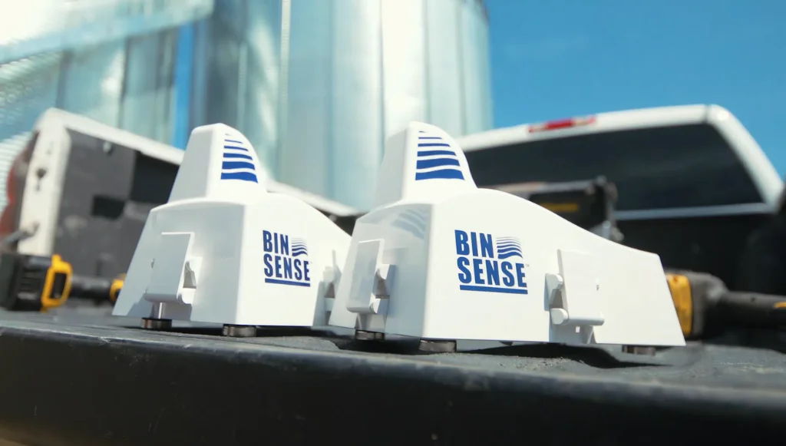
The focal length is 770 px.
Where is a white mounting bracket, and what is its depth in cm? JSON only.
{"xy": [370, 280], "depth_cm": 67.7}
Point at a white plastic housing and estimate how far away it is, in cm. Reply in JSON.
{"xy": [490, 264], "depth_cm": 65.8}
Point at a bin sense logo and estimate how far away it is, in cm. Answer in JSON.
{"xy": [490, 263], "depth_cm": 65.8}
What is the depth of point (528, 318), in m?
0.667
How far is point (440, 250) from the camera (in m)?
0.635
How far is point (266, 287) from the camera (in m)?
0.756
